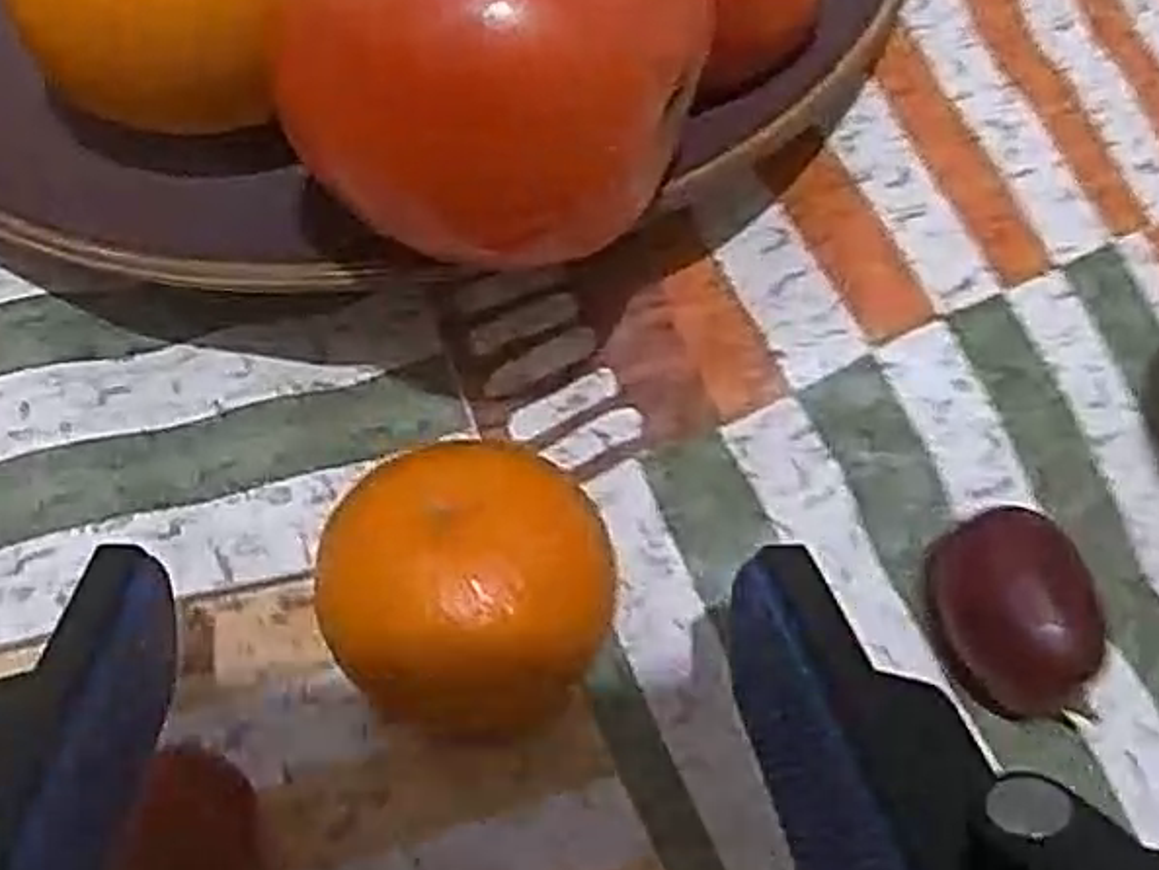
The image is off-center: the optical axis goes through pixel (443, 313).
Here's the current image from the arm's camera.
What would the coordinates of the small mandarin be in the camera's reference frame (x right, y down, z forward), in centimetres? [0.1, 3.4, 12.6]
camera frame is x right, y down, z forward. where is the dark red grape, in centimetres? [6.7, 4.1, 12.7]
